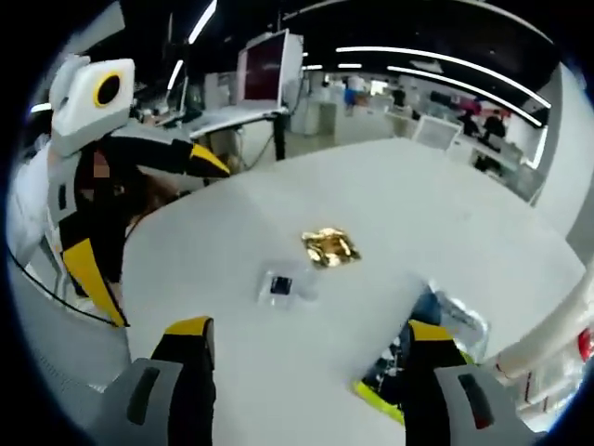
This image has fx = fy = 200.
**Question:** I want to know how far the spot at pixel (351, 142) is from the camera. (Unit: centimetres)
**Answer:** About 242.8 centimetres

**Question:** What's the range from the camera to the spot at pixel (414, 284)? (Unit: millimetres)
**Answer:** About 208 millimetres

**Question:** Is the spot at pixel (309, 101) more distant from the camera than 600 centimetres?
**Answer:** No

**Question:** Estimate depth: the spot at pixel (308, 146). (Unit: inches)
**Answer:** About 104.7 inches

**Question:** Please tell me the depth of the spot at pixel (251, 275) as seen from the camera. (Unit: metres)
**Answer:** About 0.218 metres

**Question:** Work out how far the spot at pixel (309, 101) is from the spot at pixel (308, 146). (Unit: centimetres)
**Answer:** About 89.6 centimetres

